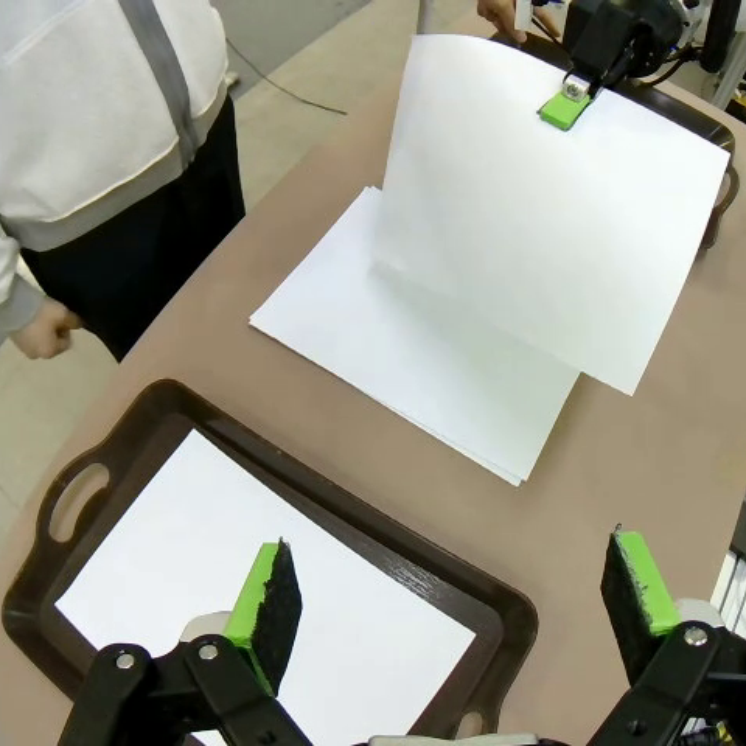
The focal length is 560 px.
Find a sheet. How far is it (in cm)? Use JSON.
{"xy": [465, 381], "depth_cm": 51.7}
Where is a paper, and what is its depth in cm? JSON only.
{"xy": [552, 232], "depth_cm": 39.9}
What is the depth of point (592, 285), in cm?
39.9
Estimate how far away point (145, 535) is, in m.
0.420
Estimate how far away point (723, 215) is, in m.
0.658
